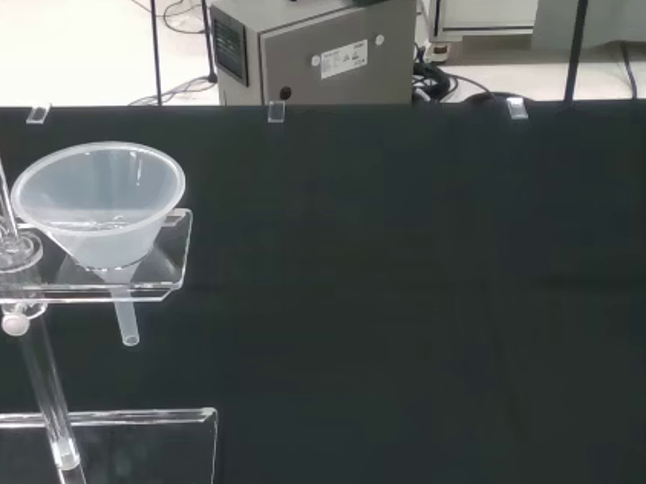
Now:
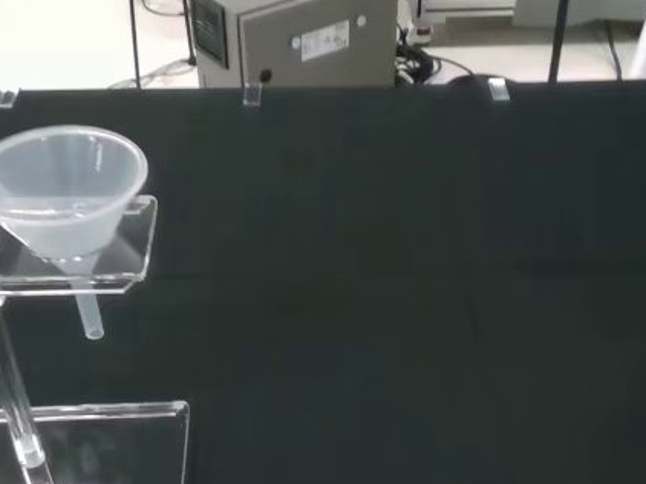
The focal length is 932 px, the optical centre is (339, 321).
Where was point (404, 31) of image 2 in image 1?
[421, 49]
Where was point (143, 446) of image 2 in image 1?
[173, 450]
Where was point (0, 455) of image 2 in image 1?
[37, 458]
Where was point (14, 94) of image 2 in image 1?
[45, 110]
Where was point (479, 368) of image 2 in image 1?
[499, 378]
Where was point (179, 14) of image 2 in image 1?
[200, 32]
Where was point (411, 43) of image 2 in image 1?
[427, 61]
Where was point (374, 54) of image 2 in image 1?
[391, 72]
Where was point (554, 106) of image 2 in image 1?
[572, 124]
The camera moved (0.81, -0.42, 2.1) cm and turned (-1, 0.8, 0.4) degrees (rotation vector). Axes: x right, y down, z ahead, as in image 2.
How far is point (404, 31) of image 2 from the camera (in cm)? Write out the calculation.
Match in image 1: (421, 49)
Lens distortion: small
With the camera's turn undone = (421, 49) rotated by (1, -0.8, -0.4) degrees = (406, 31)
Disparity in x = 406 - 404 = 2 px, too small to triangulate
Depth ≈ 245.3 cm
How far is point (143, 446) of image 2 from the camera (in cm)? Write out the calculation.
Match in image 1: (173, 450)
Lens distortion: small
With the camera's turn undone = (173, 450) rotated by (1, -0.8, -0.4) degrees = (161, 435)
Disparity in x = 161 - 143 = 18 px
Pixels from centre = 161 - 339 = -178 px
Depth = (focal length * move right - pixels from centre * move ahead) / disparity = (932 * 0.81 - (-178) * 2.1) / 18 = (754.92 - (-373.8)) / 18 = 1128.72 / 18 = 62.7 cm
